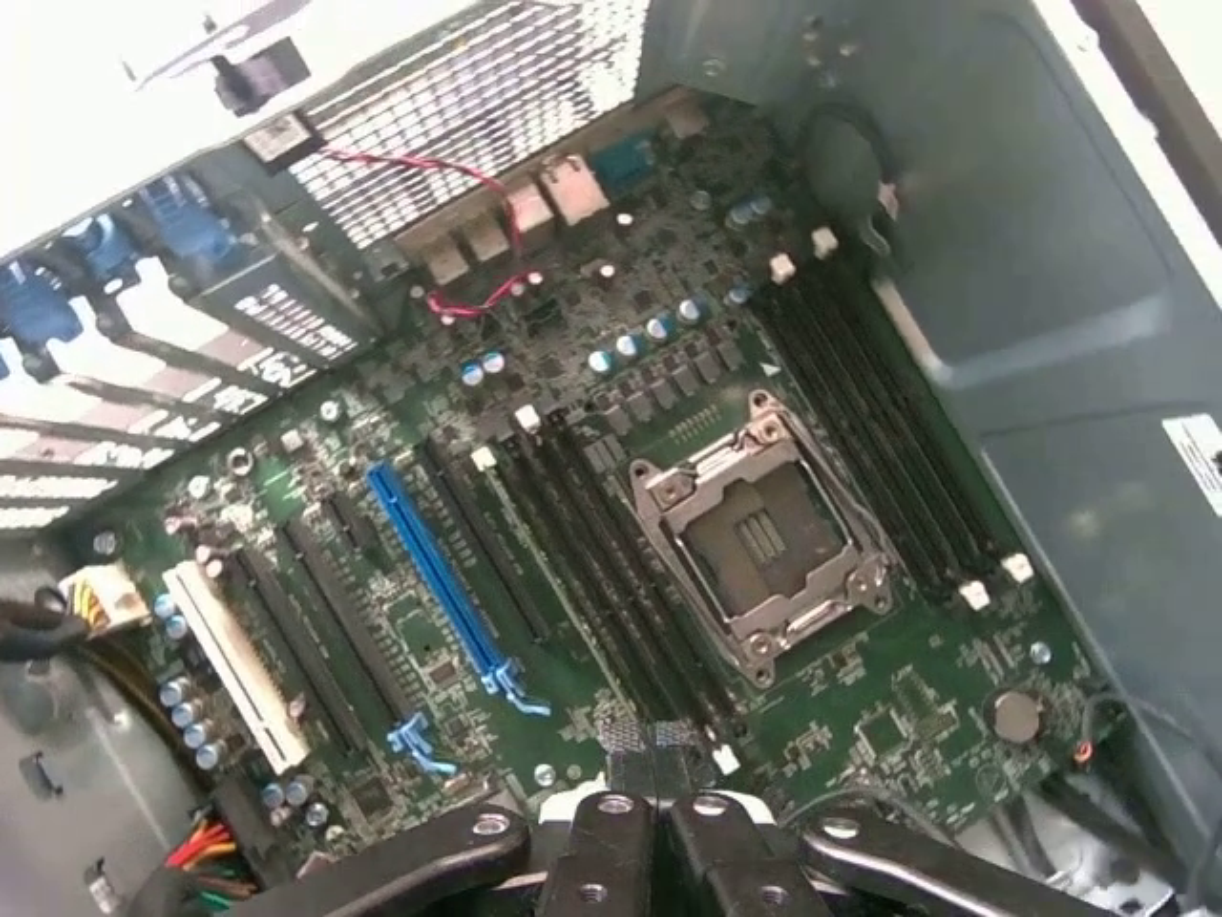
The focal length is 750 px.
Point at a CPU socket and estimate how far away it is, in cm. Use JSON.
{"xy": [774, 549], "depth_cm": 30.1}
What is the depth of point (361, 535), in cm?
28.4
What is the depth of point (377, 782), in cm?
29.1
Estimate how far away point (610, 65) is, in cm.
24.1
